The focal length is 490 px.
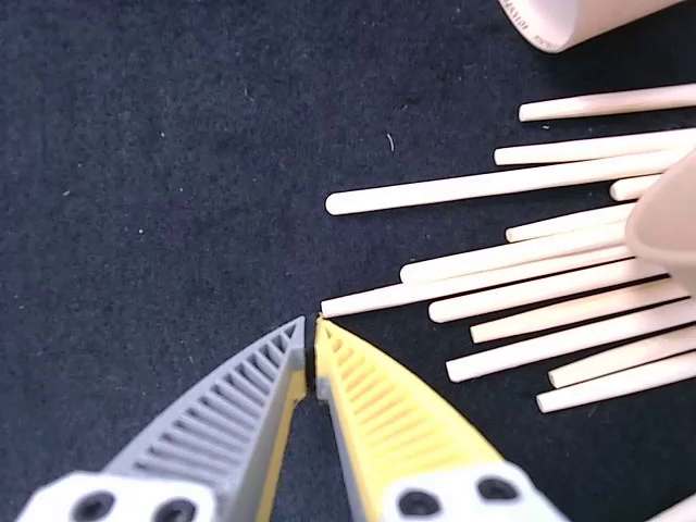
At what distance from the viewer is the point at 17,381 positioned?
135 mm

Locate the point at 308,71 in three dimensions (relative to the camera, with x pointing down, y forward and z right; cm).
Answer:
(-5.2, 14.1, -0.8)

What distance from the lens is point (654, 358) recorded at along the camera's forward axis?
12.7 centimetres

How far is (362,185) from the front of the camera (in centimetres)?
13.6

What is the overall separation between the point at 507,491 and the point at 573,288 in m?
0.070

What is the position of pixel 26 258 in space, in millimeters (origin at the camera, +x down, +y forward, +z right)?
(1, 139, -86)

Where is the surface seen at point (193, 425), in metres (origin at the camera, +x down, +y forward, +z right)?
(0.030, 0.088, -0.025)

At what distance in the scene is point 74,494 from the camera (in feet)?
0.225

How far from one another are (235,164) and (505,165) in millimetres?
74

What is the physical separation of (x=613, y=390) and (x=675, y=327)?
23 millimetres

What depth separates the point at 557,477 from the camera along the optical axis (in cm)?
12.6

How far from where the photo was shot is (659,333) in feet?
0.421

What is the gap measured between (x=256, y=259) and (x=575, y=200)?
87mm

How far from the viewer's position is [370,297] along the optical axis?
0.425ft

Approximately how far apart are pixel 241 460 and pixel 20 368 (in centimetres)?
9.0

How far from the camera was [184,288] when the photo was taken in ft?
0.445

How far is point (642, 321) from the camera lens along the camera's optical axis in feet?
0.412

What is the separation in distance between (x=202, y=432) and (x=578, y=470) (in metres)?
0.096
